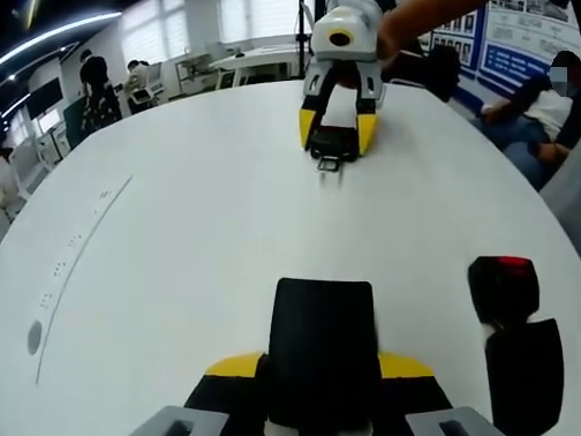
Given 300 millimeters, is the spot at pixel (425, 91) nearer the camera than that? Return a boolean. false
How far back from the spot at pixel (286, 331) is the spot at pixel (255, 45) along the optical axis? A rough figure will do. Approximately 2987 millimeters.
Okay, the spot at pixel (376, 51) versus the spot at pixel (469, 61): which one's closer to the camera? I'd say the spot at pixel (376, 51).
